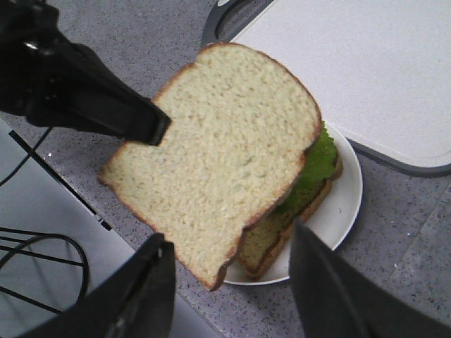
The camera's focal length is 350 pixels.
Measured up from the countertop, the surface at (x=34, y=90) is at 17.1 centimeters.
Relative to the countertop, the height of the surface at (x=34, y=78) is 17.6 centimeters.
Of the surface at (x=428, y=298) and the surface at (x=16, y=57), the surface at (x=16, y=57) is higher.
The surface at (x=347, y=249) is 0.0 centimeters above the countertop.
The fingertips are 17.4 centimeters off the countertop.
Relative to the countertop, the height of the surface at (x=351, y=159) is 1.9 centimeters.
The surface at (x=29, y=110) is 16.4 centimeters above the countertop.
